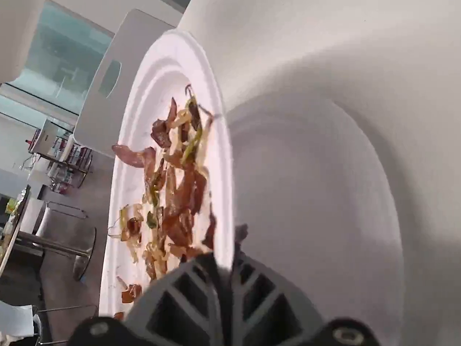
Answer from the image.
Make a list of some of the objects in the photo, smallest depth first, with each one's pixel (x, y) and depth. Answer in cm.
white chair: [98, 123], 102.1 cm
white chair: [80, 246], 381.5 cm

